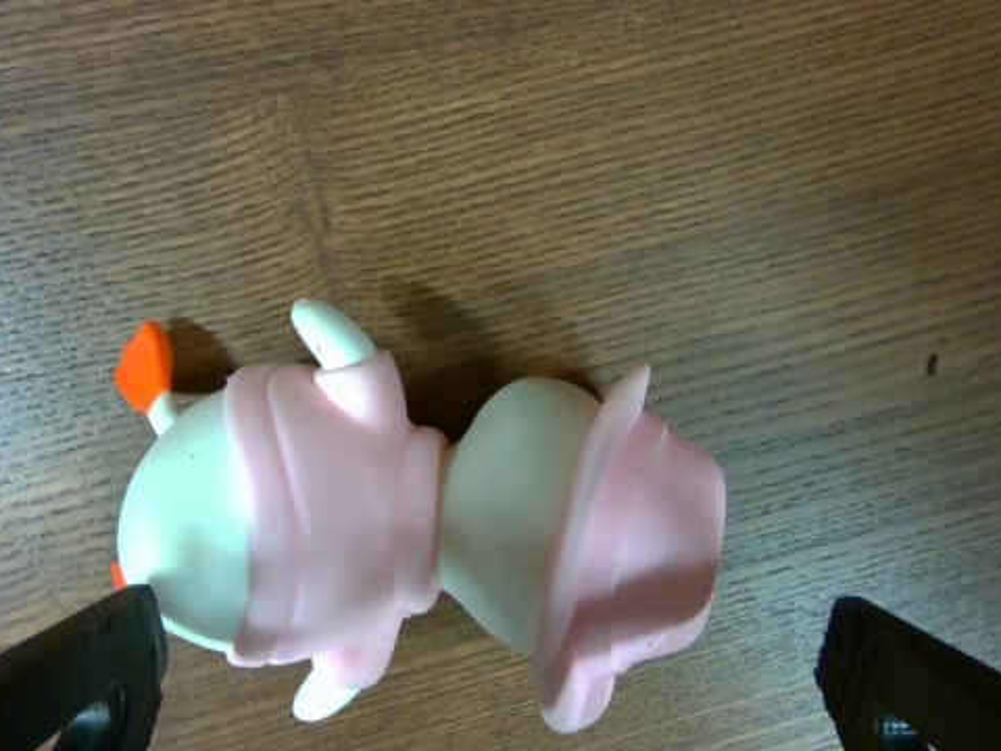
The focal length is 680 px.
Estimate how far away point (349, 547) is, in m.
0.11
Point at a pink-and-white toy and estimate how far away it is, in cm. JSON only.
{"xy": [309, 512], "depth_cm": 10.8}
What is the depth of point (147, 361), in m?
0.13
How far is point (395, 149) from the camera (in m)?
0.14
